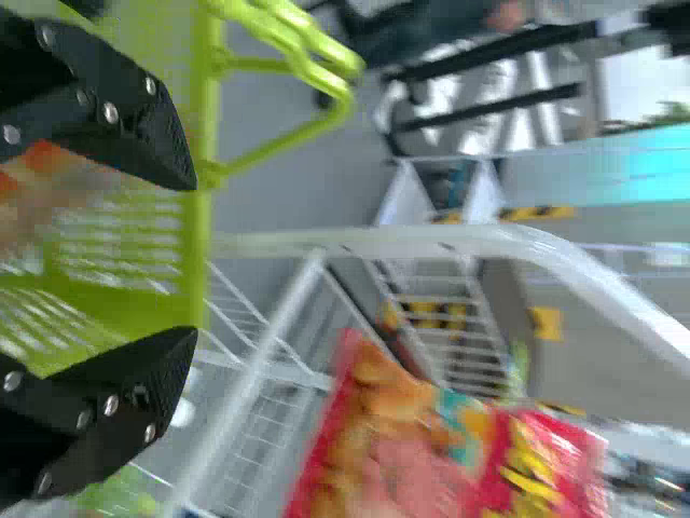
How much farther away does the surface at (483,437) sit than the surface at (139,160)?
15.7 cm.
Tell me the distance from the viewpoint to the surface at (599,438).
That's 34.5 cm.
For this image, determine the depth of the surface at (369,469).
28.3 cm or so.
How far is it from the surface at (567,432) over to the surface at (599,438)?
Just about 4.0 cm.
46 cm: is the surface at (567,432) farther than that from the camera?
no
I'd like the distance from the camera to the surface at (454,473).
Close to 28.6 cm.
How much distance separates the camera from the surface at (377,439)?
The surface at (377,439) sits about 29.2 cm away.
